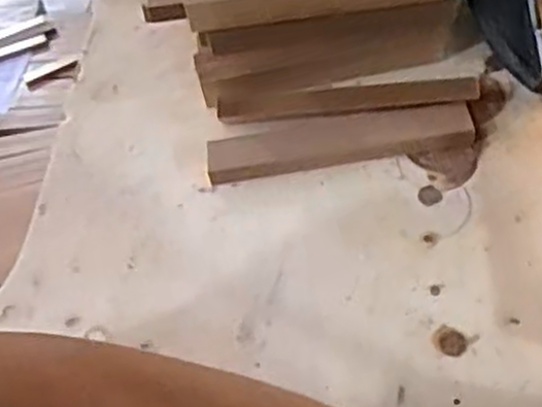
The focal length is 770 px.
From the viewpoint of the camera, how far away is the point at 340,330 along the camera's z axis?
1.469ft

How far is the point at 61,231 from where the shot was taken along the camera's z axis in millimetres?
520

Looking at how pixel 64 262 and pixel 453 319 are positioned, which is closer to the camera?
pixel 453 319

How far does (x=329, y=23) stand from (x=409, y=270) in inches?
7.27

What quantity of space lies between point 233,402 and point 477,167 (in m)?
0.250

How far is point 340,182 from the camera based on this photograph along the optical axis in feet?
1.655

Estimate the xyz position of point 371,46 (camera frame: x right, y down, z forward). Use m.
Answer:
(0.073, -0.114, 0.551)

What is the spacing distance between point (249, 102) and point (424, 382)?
22.3 centimetres

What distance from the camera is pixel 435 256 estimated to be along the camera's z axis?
0.467 metres

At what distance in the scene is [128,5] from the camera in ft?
2.082

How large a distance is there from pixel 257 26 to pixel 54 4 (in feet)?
5.975

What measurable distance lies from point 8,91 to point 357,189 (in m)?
1.431

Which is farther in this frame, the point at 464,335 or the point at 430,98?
the point at 430,98

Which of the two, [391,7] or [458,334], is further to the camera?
[391,7]

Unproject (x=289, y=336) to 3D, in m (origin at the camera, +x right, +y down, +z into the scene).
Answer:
(0.011, 0.075, 0.449)

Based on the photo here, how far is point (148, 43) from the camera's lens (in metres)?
0.625

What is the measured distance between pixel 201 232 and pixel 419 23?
0.214 meters

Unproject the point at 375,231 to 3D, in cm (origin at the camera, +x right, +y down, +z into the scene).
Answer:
(6.5, 1.7, 48.0)

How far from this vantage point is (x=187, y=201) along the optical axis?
0.517 metres

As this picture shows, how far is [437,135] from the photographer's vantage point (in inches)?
19.99

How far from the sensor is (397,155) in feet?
1.673
